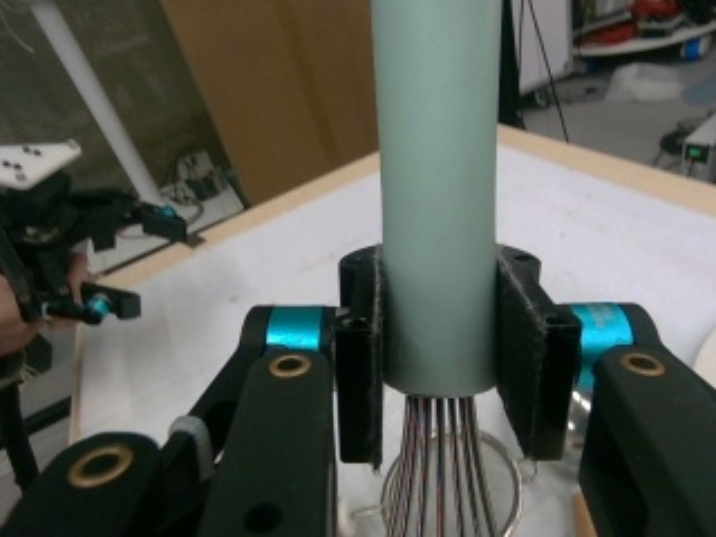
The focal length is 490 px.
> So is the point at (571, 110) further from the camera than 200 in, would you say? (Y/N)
N
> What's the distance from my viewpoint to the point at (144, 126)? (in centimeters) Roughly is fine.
About 242 cm.
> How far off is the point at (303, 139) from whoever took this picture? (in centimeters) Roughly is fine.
Somewhere near 195 cm.
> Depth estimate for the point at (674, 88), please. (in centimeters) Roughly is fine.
Its depth is about 210 cm.
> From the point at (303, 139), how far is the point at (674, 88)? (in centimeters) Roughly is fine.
Somewhere around 168 cm.
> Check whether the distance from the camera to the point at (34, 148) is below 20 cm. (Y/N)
N
